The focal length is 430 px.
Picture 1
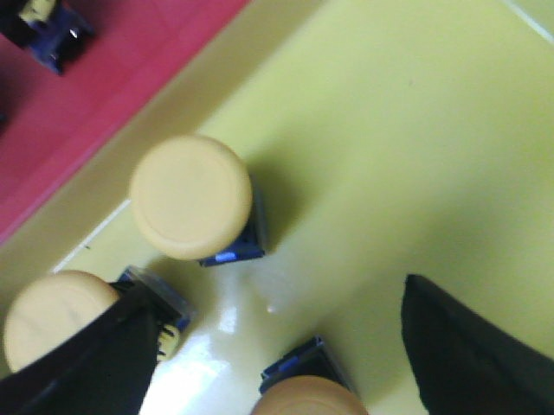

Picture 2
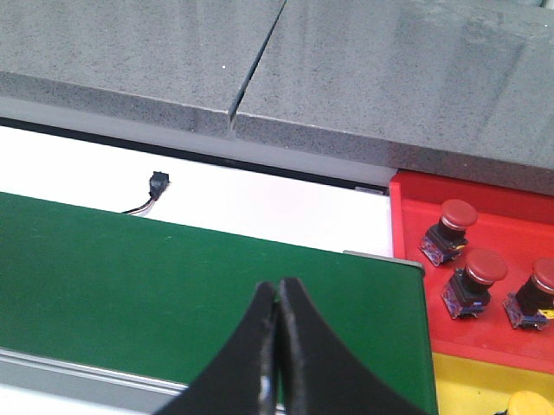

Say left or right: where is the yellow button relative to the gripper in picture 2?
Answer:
right
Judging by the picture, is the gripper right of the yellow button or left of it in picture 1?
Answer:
right
